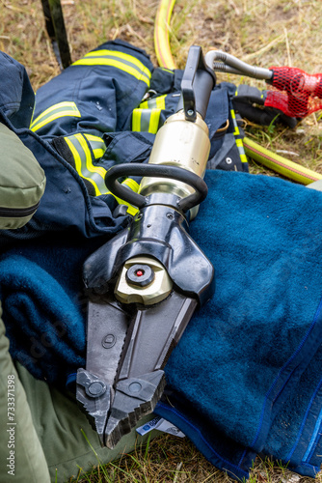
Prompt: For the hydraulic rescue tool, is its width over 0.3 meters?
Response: No

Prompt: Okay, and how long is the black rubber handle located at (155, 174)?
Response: Around 0.19 meters

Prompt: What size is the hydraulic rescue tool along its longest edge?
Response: Around 0.73 meters

